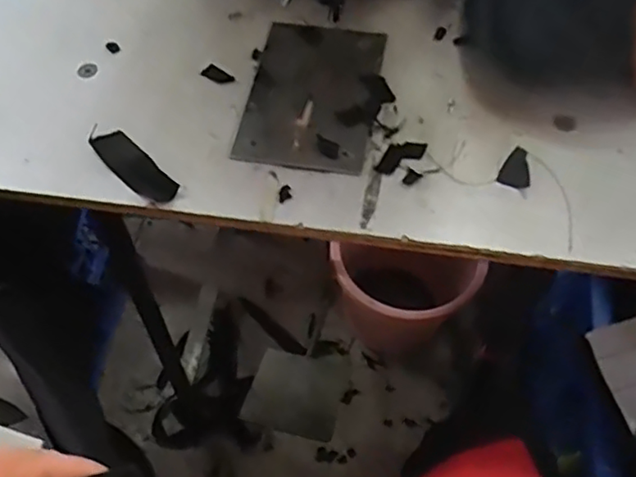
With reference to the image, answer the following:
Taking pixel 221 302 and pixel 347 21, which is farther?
pixel 221 302

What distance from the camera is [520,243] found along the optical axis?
0.393m

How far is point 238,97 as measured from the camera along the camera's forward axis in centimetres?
46.3

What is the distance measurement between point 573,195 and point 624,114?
0.261 feet

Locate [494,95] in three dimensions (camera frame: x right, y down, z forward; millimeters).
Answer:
(130, -105, 456)

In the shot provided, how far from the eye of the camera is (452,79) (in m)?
0.466

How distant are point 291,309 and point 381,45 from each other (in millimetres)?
708

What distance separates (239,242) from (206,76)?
2.012 ft

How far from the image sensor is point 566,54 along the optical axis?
45.3 cm

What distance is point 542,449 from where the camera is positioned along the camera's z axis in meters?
0.670

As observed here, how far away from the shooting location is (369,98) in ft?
1.485

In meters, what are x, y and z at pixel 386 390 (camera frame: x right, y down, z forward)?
(0.115, 0.256, 1.045)

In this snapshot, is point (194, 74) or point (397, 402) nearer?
point (194, 74)

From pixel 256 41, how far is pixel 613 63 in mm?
267

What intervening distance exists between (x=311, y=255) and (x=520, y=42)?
683 millimetres

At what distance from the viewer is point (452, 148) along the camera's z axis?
0.432m

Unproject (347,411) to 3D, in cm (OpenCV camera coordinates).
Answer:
(4.8, 28.3, 101.5)

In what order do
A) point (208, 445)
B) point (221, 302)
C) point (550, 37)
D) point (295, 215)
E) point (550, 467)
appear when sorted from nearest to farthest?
1. point (295, 215)
2. point (550, 37)
3. point (550, 467)
4. point (208, 445)
5. point (221, 302)

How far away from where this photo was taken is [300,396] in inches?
31.43

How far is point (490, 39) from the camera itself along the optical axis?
1.543ft

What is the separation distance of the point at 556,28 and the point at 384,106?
141mm

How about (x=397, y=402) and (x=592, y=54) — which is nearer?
(x=592, y=54)

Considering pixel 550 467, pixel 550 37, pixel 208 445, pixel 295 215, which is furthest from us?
pixel 208 445
